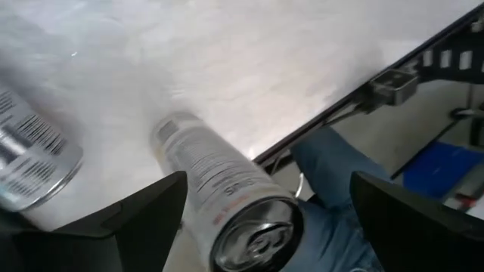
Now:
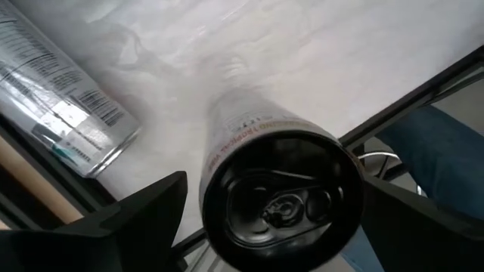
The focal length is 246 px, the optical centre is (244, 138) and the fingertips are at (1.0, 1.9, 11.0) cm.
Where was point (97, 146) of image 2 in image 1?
[41, 179]
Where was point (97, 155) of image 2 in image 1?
[41, 188]
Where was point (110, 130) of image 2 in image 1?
[55, 161]
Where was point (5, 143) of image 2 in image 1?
out of view
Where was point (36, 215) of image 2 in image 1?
out of view
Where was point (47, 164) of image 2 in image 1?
out of view
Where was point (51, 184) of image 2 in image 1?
out of view
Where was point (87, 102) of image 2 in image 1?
[26, 132]
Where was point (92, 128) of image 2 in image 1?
[34, 161]
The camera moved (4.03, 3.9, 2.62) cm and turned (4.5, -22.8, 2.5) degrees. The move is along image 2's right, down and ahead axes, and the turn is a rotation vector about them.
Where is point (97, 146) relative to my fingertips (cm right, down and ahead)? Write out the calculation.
In image 1: (41, 179)
Lens distortion: small
Corrected for the turn = (41, 179) rotated by (-4.5, 22.8, -2.5) degrees = (170, 195)
Parallax in x = 170 - 97 = 73 px
Pixels from centre = 170 - 244 = -74 px
Depth = (focal length · move right - pixels from centre · move ahead) / parallax = (246 · 4.03 - (-74) · 2.62) / 73 = (991.38 - (-193.88)) / 73 = 1185.26 / 73 = 16.2 cm
Right of the camera = (x - centre x) · depth / focal length = (97 - 244) · 16.2 / 246 = -9.7 cm
Down from the camera = (y - centre y) · depth / focal length = (146 - 138) · 16.2 / 246 = 0.5 cm
Offset = (right, down, depth) - fingertips = (-9.7, 0.5, 16.2) - (1.0, 1.9, 11.0) = (-10.7, -1.4, 5.2) cm
Is that point where the fingertips would close? no
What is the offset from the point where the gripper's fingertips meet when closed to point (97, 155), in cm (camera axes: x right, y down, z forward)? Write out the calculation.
In image 1: (41, 188)
Lens distortion: small
Corrected for the turn = (41, 188) rotated by (-4.5, 22.8, -2.5) degrees = (170, 202)
Parallax in x = 170 - 97 = 73 px
Pixels from centre = 170 - 244 = -74 px
Depth = (focal length · move right - pixels from centre · move ahead) / parallax = (246 · 4.03 - (-74) · 2.62) / 73 = (991.38 - (-193.88)) / 73 = 1185.26 / 73 = 16.2 cm
Right of the camera = (x - centre x) · depth / focal length = (97 - 244) · 16.2 / 246 = -9.7 cm
Down from the camera = (y - centre y) · depth / focal length = (155 - 138) · 16.2 / 246 = 1.1 cm
Offset = (right, down, depth) - fingertips = (-9.7, 1.1, 16.2) - (1.0, 1.9, 11.0) = (-10.7, -0.8, 5.2) cm
Is that point where the fingertips would close? no
